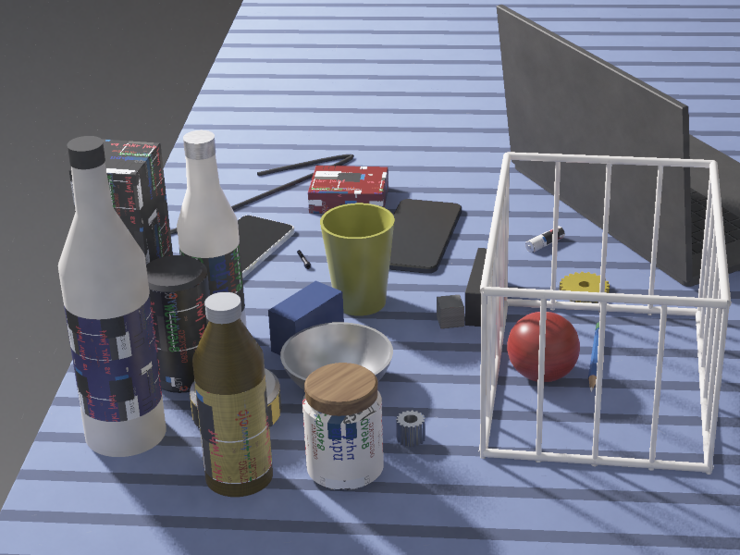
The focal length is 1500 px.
Query: Compare the laptop seen at <612, 121> with the bottle seen at <109, 316>: which one is closer to the camera? Reply in plain English.
Result: The nearer one is the bottle.
Query: Which has more distance from the camera: the spot at pixel <24, 316> or the phone seen at <422, 234>? Reply in plain English.
Result: My answer is the spot at pixel <24, 316>.
Query: For the log: distance between the phone seen at <422, 234> and the spot at pixel <575, 157>? No need to be exact. Reply in plain English.
Result: My estimate is 0.3 metres.
Query: For this image, is the camera closer to the spot at pixel <52, 391> or not, when compared with the block seen at <450, 311>? (Y/N)
Result: N
Query: Q: distance between the bottle seen at <109, 316> and the block seen at <450, 311>? No need to be exact. Reply in plain English.
Result: Roughly 0.4 metres in a straight line.
Query: Which is farther out, the spot at pixel <444, 47> or the spot at pixel <575, 157>? Reply in plain English.
Result: The spot at pixel <444, 47> is the more distant one.
Query: Give me the depth of the spot at pixel <259, 351>. No need to be exact. Reply in plain English.
Result: The spot at pixel <259, 351> sits about 1.3 metres away.
